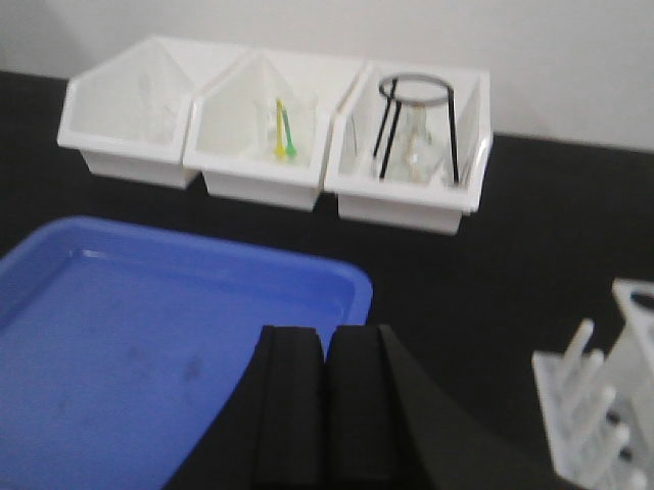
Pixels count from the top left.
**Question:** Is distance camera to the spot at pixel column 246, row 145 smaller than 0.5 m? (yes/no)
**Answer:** No

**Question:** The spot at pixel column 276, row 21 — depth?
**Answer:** Roughly 0.732 m

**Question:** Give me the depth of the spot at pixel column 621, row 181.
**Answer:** Roughly 0.649 m

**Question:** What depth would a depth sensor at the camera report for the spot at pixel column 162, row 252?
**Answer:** Roughly 0.488 m

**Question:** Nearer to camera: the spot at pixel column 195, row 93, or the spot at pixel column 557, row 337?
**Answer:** The spot at pixel column 557, row 337

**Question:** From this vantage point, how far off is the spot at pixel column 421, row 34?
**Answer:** Roughly 0.694 m

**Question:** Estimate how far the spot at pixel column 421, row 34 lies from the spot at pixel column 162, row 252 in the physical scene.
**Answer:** Roughly 0.455 m

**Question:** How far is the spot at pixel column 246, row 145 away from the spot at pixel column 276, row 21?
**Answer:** Roughly 0.196 m

